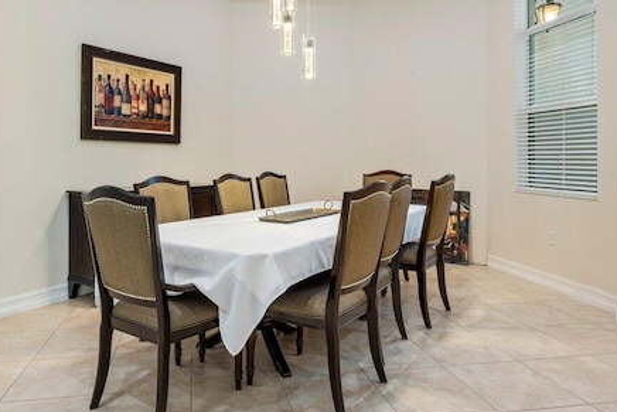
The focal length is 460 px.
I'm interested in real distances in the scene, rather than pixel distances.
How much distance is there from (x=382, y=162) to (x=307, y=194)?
3.00 feet

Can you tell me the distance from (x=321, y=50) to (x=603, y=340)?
3.79 m

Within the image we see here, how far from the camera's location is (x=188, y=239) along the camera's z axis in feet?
6.79

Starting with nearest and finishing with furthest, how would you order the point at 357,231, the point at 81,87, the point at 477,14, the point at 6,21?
the point at 357,231 → the point at 6,21 → the point at 81,87 → the point at 477,14

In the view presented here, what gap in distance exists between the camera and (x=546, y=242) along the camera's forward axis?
13.7 ft

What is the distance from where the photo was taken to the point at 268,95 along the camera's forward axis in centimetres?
514

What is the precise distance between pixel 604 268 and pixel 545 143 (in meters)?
1.12

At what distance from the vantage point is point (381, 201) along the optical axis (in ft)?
6.90

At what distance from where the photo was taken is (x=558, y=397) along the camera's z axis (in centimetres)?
228

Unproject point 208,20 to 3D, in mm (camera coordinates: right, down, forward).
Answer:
(-1056, -1958, 4642)

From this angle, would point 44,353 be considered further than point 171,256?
Yes

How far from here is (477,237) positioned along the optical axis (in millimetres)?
4865

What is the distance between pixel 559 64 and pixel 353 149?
7.06 ft

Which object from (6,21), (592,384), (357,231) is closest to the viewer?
(357,231)

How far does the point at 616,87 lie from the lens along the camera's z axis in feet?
11.4

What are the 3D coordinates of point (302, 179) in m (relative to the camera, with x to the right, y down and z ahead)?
(-0.09, -0.32, 5.29)

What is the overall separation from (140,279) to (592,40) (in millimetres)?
3737

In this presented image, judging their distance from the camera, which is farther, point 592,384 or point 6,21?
point 6,21

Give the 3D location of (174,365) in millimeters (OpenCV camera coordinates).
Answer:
(-708, 836, 2395)

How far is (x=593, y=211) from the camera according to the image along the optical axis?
3748mm

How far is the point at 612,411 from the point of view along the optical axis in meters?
2.18

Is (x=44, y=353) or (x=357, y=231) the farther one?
(x=44, y=353)

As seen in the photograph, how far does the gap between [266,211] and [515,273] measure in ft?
8.59
